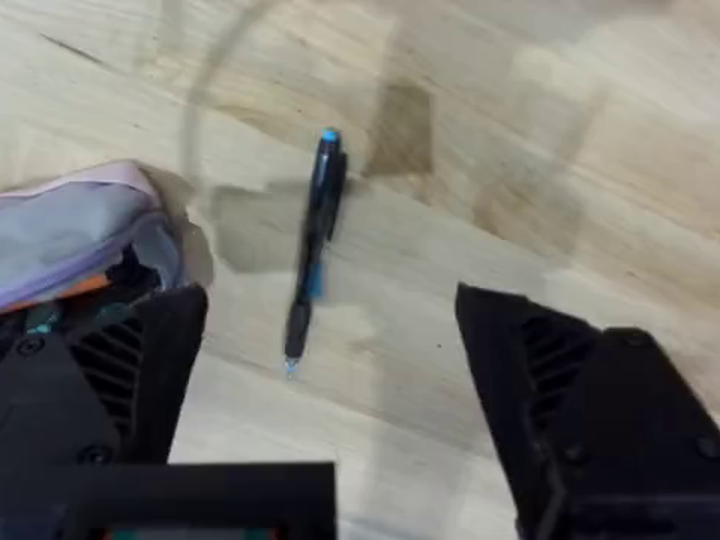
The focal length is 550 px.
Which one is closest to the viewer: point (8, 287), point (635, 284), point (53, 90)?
point (8, 287)

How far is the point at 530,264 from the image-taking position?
1.009ft

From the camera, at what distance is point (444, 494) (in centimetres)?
37.5

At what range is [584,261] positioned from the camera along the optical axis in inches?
12.11

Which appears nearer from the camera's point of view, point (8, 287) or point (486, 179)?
point (8, 287)

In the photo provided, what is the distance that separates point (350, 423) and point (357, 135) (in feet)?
0.59

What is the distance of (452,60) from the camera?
263 millimetres

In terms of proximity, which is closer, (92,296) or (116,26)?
(116,26)

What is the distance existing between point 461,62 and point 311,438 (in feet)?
0.79

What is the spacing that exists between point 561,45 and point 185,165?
0.631 feet

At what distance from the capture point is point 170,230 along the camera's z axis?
0.28m

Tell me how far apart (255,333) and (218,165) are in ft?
0.33

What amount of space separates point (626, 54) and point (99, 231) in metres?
0.25

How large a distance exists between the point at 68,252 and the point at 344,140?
5.45 inches

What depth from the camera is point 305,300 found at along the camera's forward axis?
30.4 cm

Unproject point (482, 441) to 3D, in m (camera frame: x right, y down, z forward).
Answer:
(0.078, 0.110, 0.357)

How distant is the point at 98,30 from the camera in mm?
250

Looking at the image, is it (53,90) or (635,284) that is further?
(635,284)

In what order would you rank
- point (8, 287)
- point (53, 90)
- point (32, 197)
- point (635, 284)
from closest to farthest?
1. point (8, 287)
2. point (32, 197)
3. point (53, 90)
4. point (635, 284)

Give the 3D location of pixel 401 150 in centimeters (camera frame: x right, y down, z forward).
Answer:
(2.1, -6.1, 27.9)

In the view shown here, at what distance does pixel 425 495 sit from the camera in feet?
1.23

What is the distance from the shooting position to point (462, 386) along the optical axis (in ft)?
1.11

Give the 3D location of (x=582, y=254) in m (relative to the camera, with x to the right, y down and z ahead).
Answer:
(0.121, -0.009, 0.306)
